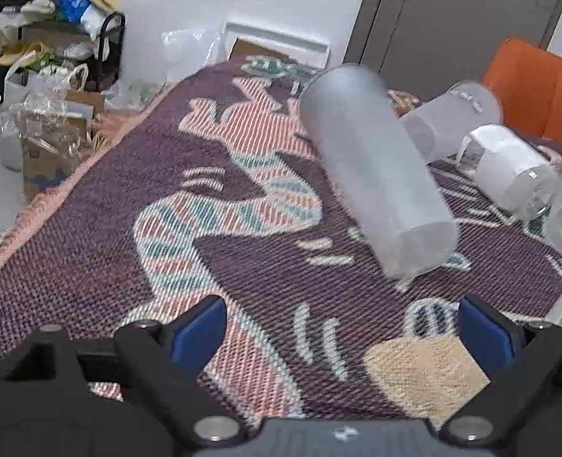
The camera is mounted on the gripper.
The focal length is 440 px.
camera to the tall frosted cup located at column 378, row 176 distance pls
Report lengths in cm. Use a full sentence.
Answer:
The tall frosted cup located at column 378, row 176 appears at a camera distance of 28.2 cm.
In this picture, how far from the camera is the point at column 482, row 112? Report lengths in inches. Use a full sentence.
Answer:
The point at column 482, row 112 is at a depth of 17.1 in.
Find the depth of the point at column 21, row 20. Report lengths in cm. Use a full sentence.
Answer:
From the viewpoint of this photo, the point at column 21, row 20 is 149.2 cm away.
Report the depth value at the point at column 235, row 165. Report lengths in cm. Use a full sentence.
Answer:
The camera is separated from the point at column 235, row 165 by 34.2 cm.
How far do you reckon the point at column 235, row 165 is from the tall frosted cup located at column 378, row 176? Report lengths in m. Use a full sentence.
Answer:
The straight-line distance between the point at column 235, row 165 and the tall frosted cup located at column 378, row 176 is 0.119 m.
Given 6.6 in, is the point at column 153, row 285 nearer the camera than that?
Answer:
No.
